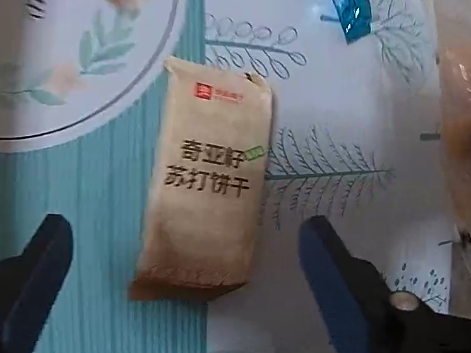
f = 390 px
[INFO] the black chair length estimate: not visible
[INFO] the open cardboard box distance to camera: not visible
[INFO] physical length of the brown cracker packet: 12.2 cm
